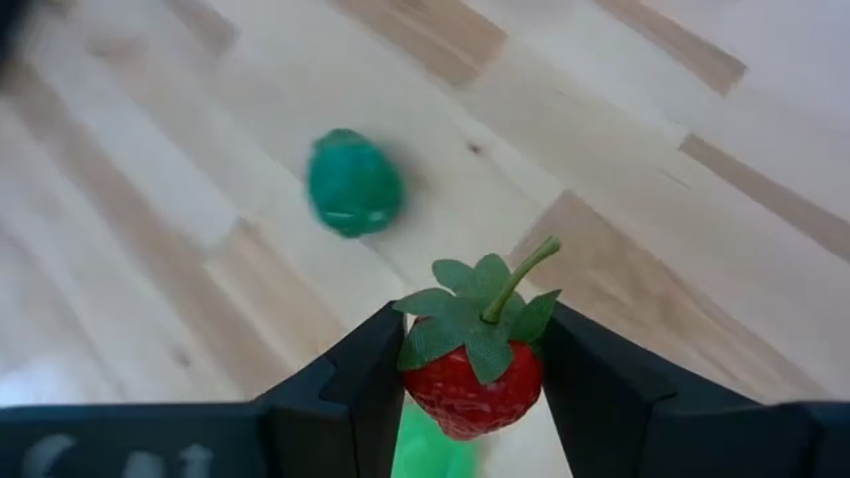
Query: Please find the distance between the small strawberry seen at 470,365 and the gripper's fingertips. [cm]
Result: 2.4 centimeters
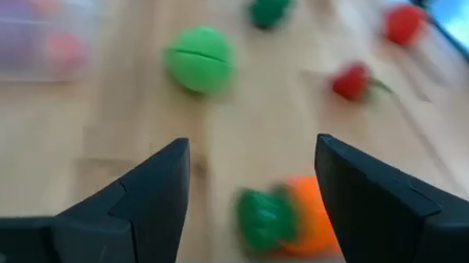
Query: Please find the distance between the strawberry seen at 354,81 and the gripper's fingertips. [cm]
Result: 21.4 centimeters
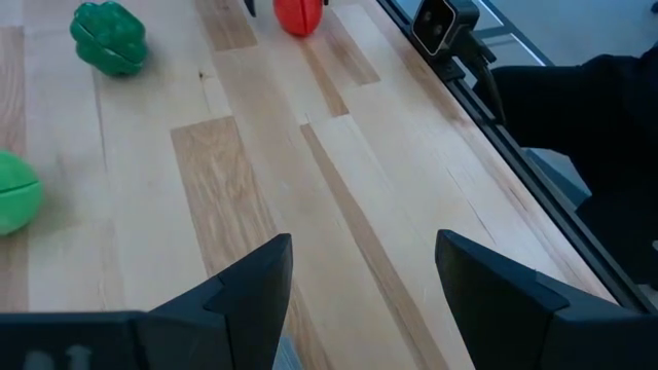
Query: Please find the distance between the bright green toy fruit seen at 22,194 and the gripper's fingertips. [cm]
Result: 19.0 centimeters
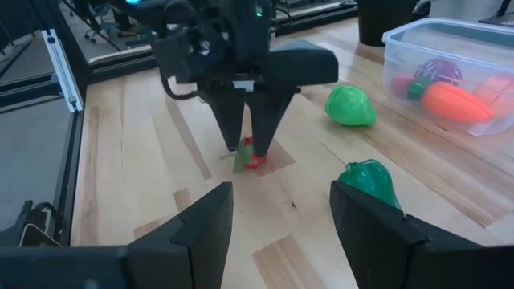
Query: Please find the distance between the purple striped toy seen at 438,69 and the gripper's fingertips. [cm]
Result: 28.7 centimeters
